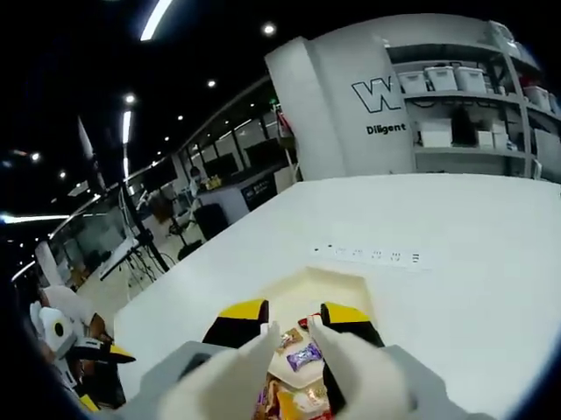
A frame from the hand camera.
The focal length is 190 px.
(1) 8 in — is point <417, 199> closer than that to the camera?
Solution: No.
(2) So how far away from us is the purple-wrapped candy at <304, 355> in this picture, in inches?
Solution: 7.7 in.
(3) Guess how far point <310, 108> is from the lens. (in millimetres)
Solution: 2121 mm.
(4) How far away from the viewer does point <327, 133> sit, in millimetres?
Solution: 2191 mm.
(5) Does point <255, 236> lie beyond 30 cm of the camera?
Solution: Yes.
